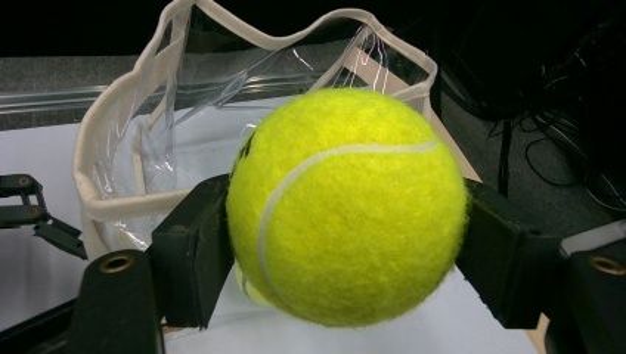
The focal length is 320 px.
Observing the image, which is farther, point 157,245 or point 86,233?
point 86,233

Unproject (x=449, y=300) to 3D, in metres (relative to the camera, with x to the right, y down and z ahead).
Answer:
(0.150, 0.135, 0.348)

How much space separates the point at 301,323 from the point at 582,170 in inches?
67.32

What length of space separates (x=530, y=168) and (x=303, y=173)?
65.11 inches

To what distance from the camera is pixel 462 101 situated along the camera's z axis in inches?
60.81

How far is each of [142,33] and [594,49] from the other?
186.4 centimetres

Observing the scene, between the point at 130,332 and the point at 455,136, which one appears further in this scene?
the point at 455,136

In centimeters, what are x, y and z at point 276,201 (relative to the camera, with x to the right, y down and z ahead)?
(-0.8, 0.5, 7.0)

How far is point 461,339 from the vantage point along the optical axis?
0.329 metres

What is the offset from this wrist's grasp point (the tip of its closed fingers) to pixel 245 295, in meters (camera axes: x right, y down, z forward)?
(-0.073, 0.108, 0.195)

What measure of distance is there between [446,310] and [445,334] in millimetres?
24

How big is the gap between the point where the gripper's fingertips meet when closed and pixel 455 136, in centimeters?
147.5

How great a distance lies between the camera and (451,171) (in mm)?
77

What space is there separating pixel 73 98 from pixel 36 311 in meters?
1.123

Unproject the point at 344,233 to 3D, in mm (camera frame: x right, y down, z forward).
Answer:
(7, 12, 68)

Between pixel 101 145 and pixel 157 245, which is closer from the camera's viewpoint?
pixel 157 245

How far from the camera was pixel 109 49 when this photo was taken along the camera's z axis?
113.6cm

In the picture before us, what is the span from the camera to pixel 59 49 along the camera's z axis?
1087 mm

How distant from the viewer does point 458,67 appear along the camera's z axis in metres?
1.532

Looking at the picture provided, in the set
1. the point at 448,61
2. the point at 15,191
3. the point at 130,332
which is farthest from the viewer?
the point at 448,61

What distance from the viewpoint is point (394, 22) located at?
1.408 metres

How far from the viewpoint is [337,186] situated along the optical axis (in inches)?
2.64

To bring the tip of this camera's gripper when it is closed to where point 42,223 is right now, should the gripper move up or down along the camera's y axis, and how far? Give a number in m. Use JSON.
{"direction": "down", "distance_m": 0.025}

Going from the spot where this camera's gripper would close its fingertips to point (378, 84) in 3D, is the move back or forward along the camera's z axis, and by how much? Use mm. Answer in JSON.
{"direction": "forward", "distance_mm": 251}

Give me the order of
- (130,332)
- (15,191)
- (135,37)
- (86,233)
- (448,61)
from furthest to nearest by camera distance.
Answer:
(448,61)
(135,37)
(15,191)
(86,233)
(130,332)

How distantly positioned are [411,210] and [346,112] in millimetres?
26

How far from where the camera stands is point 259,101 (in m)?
0.417
